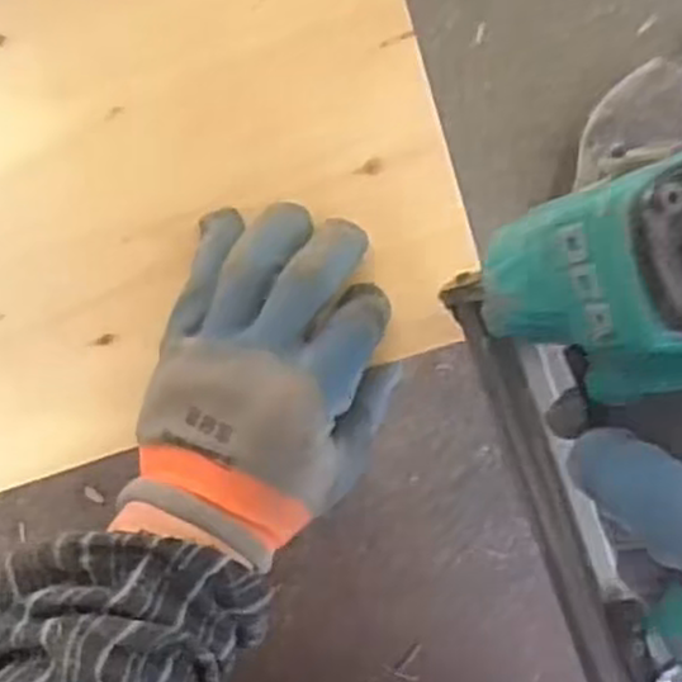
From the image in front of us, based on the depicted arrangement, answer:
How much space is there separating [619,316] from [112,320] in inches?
9.22

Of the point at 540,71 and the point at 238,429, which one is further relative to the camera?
the point at 540,71

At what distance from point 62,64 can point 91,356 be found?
135 millimetres

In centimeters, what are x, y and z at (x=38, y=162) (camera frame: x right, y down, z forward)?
(-14.2, -8.4, 44.4)

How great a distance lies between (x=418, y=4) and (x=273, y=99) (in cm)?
9.2

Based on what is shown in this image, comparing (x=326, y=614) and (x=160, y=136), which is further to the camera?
(x=326, y=614)

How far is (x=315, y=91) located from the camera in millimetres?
464

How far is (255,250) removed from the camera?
0.429 m

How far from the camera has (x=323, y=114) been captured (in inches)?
18.30

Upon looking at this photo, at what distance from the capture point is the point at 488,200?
20.10 inches

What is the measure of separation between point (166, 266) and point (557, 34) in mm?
224

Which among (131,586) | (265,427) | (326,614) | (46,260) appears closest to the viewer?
(131,586)

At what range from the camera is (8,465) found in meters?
0.443

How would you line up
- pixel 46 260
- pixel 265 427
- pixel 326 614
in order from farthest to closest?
pixel 326 614 → pixel 46 260 → pixel 265 427

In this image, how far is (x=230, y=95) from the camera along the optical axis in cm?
45.6

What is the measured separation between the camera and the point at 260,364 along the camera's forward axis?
40.7 centimetres

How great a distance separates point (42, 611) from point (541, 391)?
23.2 cm

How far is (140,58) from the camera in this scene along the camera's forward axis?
0.451 meters

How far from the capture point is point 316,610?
49.4 centimetres

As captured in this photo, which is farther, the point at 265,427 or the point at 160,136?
the point at 160,136

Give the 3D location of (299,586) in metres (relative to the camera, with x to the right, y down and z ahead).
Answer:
(-0.021, 0.130, 0.490)

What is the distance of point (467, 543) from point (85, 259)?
247 millimetres

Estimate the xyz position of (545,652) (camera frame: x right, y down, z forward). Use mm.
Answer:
(113, 172, 521)
